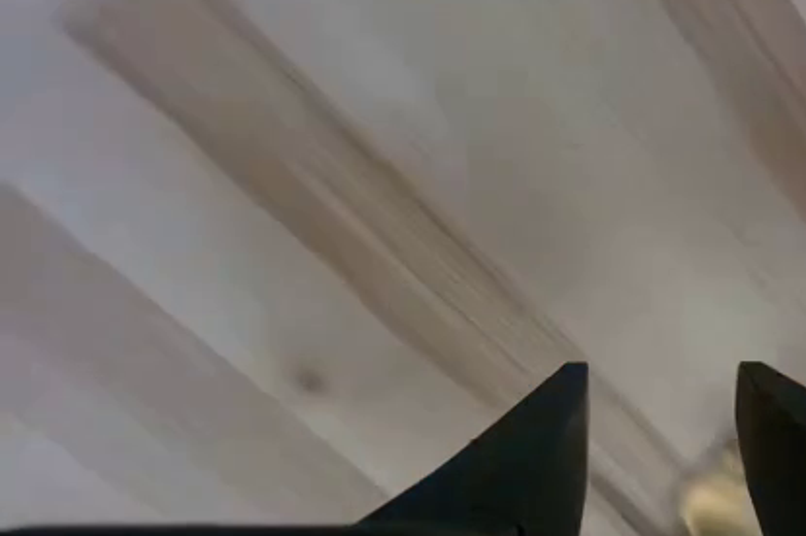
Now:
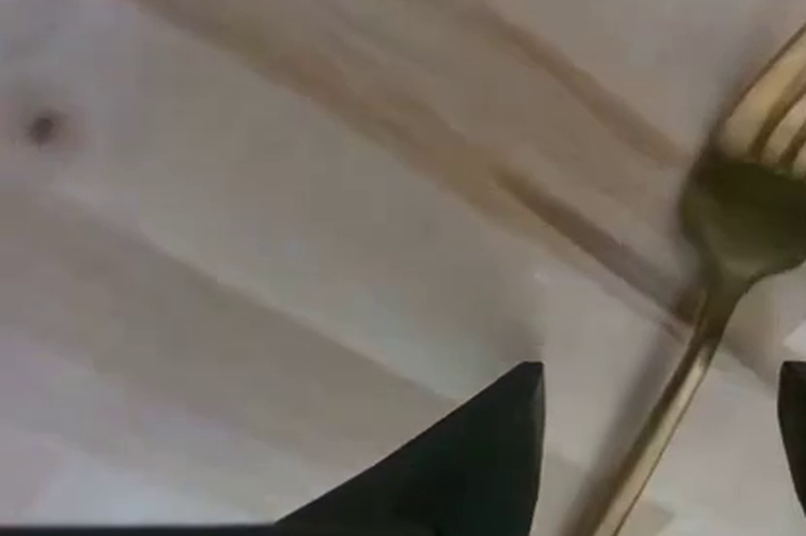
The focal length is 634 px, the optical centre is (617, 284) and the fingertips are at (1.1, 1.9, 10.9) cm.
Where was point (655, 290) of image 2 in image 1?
[646, 532]
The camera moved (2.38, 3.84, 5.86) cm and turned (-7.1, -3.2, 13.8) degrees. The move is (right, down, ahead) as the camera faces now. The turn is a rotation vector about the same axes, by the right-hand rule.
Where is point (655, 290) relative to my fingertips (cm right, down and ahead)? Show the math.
Match in image 1: (646, 532)
Lens distortion: small
Without the rotation = (646, 532) rotated by (7.1, 3.2, -13.8) degrees = (727, 430)
Parallax in y = 430 - 290 = 140 px
Pixels from centre = 430 - 284 = 146 px
Depth = (focal length * move down - pixels from centre * move ahead) / parallax = (634 * 3.84 - 146 * 5.86) / 140 = (2434.56 - 855.56) / 140 = 1579 / 140 = 11.3 cm
Right of the camera = (x - centre x) * depth / focal length = (655 - 617) * 11.3 / 634 = 0.7 cm
Down from the camera = (y - centre y) * depth / focal length = (290 - 284) * 11.3 / 634 = 0.1 cm
Offset = (right, down, depth) - fingertips = (0.7, 0.1, 11.3) - (1.1, 1.9, 10.9) = (-0.4, -1.8, 0.4) cm
Between the fingers? maybe
